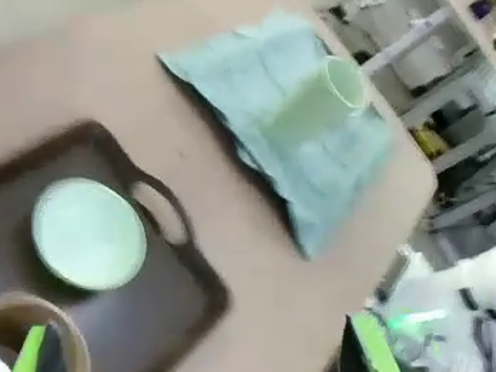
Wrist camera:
measured depth of the pale green cup @ (x=331, y=96) (m) ... 0.698
the pale green cup @ (x=331, y=96) width estimate (m) ... 0.082
the pale green cup @ (x=331, y=96) longest dimension (m) ... 0.167
